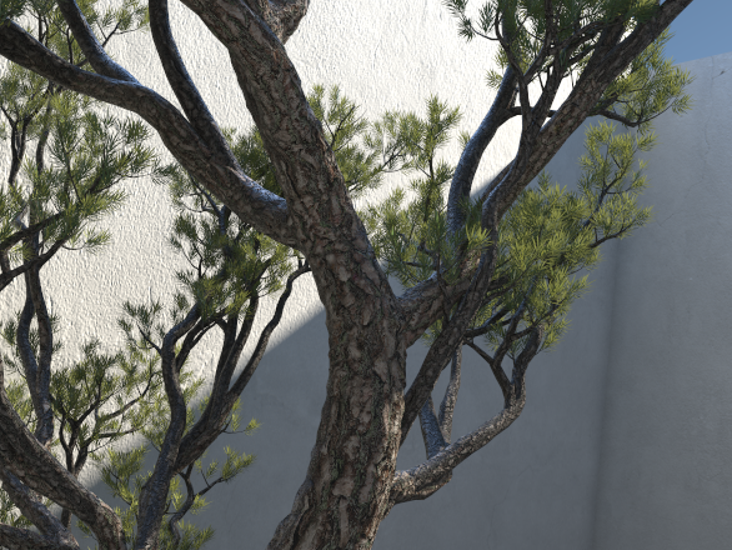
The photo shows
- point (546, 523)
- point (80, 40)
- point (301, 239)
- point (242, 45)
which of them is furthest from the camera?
point (546, 523)

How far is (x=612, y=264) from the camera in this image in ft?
16.0

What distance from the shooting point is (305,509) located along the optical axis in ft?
5.16

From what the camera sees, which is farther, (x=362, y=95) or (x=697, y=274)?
(x=697, y=274)

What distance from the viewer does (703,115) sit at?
15.4 ft

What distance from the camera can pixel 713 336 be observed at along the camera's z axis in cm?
445

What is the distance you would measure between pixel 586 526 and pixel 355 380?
3.35m

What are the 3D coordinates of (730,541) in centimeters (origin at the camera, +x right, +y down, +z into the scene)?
(143, 104, 422)

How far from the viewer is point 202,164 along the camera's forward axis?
1.88 metres

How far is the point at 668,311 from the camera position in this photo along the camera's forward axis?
15.2 feet

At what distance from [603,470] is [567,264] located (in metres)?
2.68

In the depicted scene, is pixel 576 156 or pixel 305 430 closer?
pixel 305 430

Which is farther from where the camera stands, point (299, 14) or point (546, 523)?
point (546, 523)

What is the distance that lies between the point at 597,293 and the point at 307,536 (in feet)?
11.3

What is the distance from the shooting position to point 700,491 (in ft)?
14.3

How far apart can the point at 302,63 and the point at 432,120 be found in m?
1.49

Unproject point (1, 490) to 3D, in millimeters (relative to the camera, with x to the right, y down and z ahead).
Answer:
(-904, 536, 2747)

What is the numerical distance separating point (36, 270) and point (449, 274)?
3.34 feet

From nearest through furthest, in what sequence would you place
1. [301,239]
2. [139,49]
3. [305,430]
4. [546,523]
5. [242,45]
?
[242,45], [301,239], [139,49], [305,430], [546,523]

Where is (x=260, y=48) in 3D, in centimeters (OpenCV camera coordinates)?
(-14, -31, 154)

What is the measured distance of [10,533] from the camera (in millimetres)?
2025

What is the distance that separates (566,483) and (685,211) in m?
1.26

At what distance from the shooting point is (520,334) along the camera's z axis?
210 centimetres
